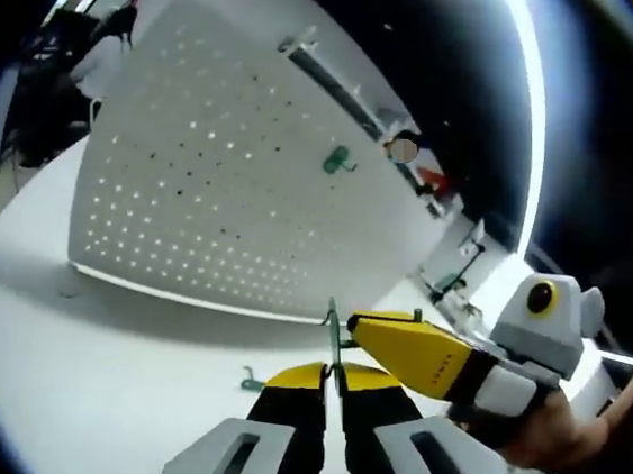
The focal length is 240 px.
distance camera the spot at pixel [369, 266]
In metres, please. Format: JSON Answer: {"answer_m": 0.514}
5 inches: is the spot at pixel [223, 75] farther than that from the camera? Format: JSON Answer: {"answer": true}
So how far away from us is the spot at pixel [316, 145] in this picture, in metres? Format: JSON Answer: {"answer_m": 0.290}
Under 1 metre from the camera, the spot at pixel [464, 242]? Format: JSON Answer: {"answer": false}
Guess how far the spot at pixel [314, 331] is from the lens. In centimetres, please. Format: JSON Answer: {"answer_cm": 52.7}
